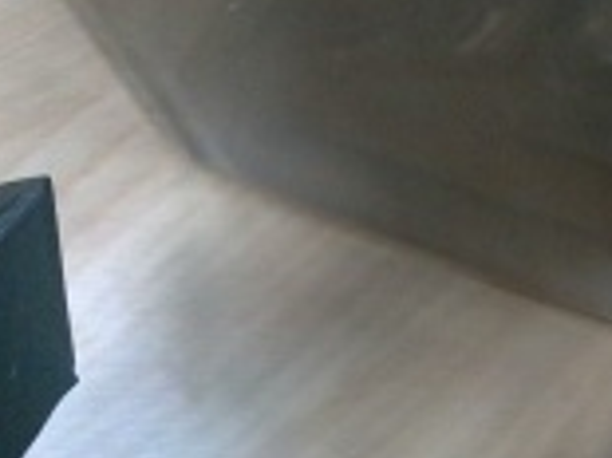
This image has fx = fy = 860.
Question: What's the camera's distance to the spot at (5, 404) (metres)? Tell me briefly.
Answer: Along the camera's viewing axis, the spot at (5, 404) is 0.079 m out.

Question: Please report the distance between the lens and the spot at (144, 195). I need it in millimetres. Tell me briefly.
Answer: The estimated depth of the spot at (144, 195) from the camera is 181 mm.

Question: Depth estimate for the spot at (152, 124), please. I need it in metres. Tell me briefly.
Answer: The spot at (152, 124) sits 0.185 m from the camera.

